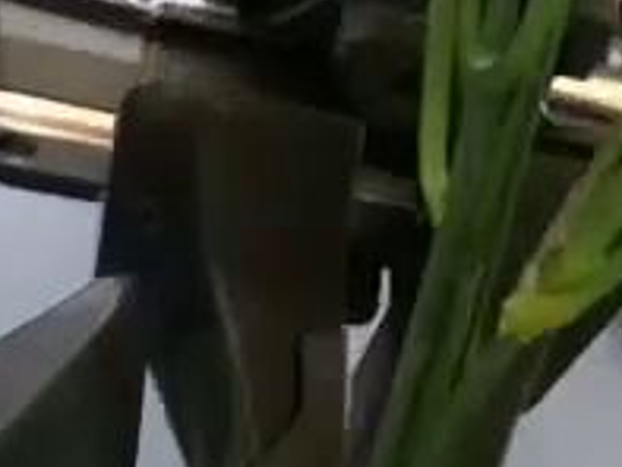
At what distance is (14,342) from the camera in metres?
0.09

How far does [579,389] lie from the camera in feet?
1.49

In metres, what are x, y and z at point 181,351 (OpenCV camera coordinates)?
(-0.017, 0.015, 0.132)

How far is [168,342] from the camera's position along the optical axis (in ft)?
0.44

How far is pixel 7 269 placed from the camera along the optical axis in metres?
0.41

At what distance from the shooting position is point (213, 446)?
0.415 feet

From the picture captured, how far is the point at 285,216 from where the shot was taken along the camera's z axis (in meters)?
0.13

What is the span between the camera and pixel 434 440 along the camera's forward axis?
4.60 inches

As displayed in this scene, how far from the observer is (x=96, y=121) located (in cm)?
13.9

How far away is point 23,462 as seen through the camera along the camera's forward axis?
7.4 centimetres
